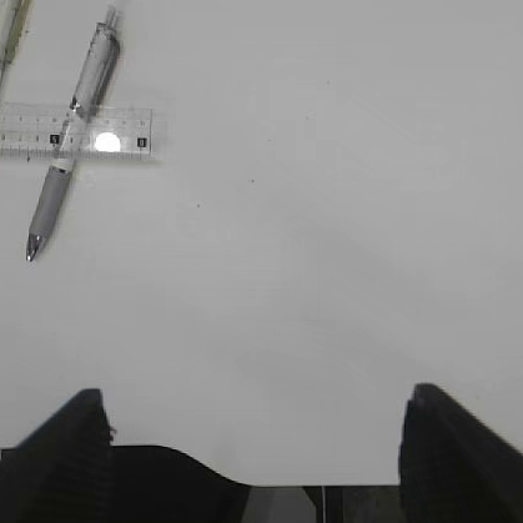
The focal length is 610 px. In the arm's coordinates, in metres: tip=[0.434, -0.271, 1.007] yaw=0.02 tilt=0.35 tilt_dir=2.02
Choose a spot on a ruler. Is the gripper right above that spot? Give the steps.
Ruler: at (26, 131)
Where the gripper would land: (304, 278)
Error right in the image ≈ -0.157 m
Error up in the image ≈ 0.082 m
Image right, in the arm's axes = (cos(yaw), sin(yaw)) = (cos(0.02), sin(0.02)) = (1.000, 0.020)
Image up, in the arm's axes = (-sin(yaw), cos(yaw)) = (-0.020, 1.000)
Move = error right * image right + error up * image up = -0.157 * (1.000, 0.020) + 0.082 * (-0.020, 1.000) = (-0.159, 0.079) m
Target = tip + move = (0.434, -0.271) + (-0.159, 0.079) = (0.275, -0.192) m
Length of the move = sqrt((-0.159)^2 + 0.079^2) = 0.178 m
Lined up (within 0.02 m)? 0.178 >= 0.02, so no
